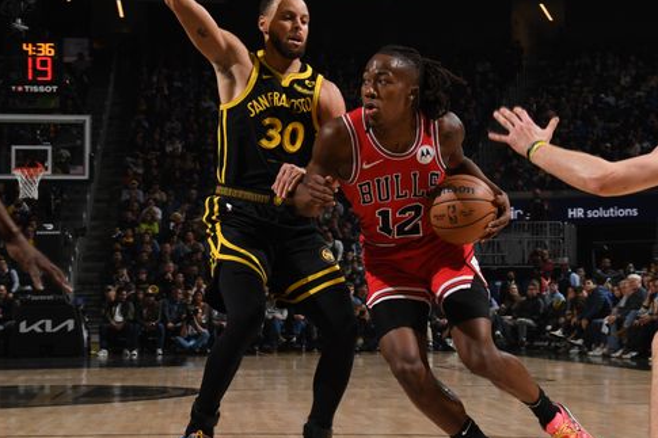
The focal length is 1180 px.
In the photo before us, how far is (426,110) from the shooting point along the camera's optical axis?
5452mm

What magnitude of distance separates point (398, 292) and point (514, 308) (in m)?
15.7

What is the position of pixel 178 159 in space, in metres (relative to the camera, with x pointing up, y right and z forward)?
(1.36, -3.42, 26.97)

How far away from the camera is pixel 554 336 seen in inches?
792

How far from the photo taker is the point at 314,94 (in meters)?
5.68

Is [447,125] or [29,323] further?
[29,323]

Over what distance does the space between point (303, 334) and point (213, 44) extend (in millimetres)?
15249

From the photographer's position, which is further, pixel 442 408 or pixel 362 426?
pixel 362 426

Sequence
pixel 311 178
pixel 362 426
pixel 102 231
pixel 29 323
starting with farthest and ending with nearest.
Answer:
1. pixel 102 231
2. pixel 29 323
3. pixel 362 426
4. pixel 311 178

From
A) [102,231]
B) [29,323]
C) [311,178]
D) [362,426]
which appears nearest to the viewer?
[311,178]

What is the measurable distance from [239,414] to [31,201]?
12268 millimetres

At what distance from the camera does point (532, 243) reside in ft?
84.2

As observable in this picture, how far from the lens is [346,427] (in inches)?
340

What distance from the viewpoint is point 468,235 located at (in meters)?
5.21

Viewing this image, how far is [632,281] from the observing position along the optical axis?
58.6 ft

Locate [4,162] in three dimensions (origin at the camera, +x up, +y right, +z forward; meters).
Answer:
(1.00, -5.68, 20.94)

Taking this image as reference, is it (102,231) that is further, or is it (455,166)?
(102,231)

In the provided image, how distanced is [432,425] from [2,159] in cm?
1408

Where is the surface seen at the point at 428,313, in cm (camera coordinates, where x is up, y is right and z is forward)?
(-44, 46, 554)

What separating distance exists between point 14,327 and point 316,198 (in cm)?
1406

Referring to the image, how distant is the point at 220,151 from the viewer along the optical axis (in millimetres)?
5658

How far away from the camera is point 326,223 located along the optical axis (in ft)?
77.4

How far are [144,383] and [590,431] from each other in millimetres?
6542
